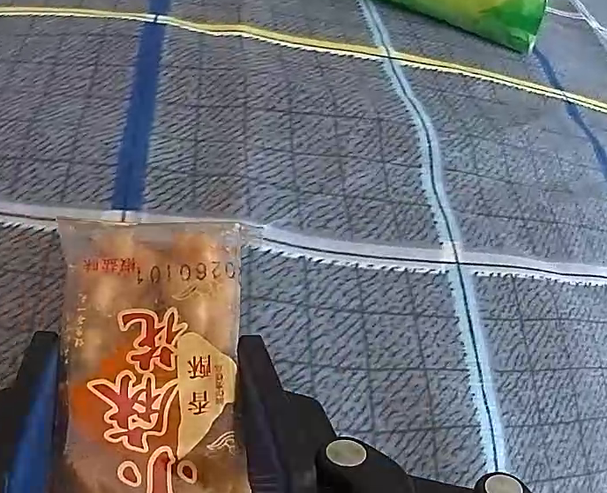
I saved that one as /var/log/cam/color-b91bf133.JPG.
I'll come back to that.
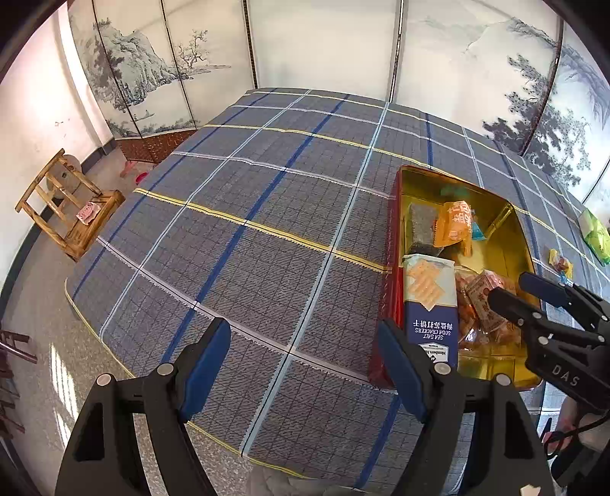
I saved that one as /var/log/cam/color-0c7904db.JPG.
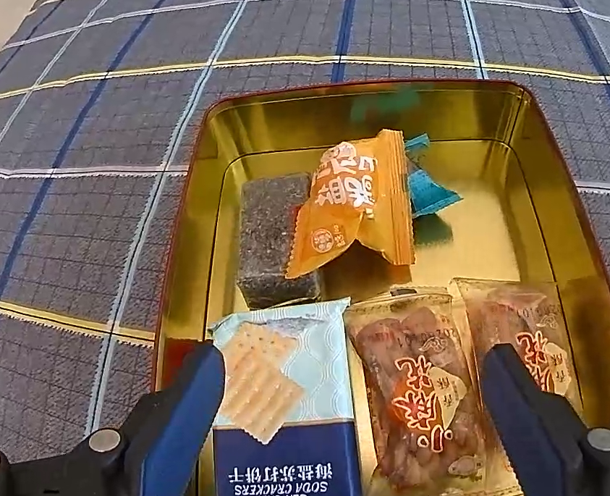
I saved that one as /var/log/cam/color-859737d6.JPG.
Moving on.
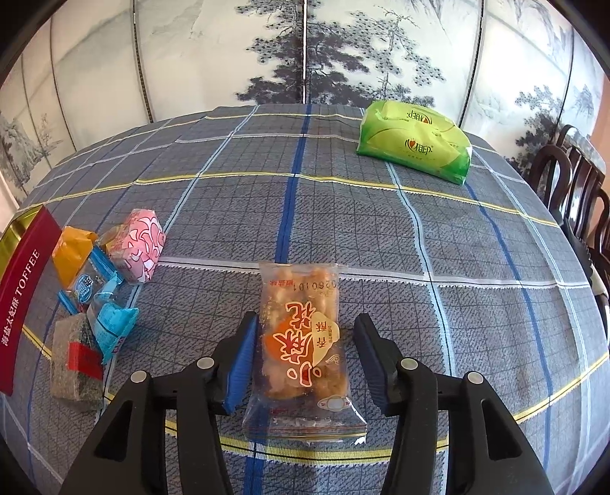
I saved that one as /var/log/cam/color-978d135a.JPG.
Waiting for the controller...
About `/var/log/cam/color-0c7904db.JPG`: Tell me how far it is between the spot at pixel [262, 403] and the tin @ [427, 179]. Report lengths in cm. The Euclidean distance from the spot at pixel [262, 403] to the tin @ [427, 179] measures 29.8 cm.
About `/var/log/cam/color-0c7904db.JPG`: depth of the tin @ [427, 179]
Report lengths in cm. Measured from the camera, the tin @ [427, 179] is 24.9 cm away.
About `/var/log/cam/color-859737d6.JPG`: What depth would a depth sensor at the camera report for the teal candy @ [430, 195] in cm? From the look of it, the teal candy @ [430, 195] is 21.2 cm from the camera.
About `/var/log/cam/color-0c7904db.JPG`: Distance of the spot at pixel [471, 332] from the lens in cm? The distance from the camera to the spot at pixel [471, 332] is 16.9 cm.
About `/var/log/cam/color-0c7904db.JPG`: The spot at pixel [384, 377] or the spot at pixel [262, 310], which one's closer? Of the spot at pixel [262, 310] and the spot at pixel [384, 377], the one in front from the camera's view is the spot at pixel [384, 377].
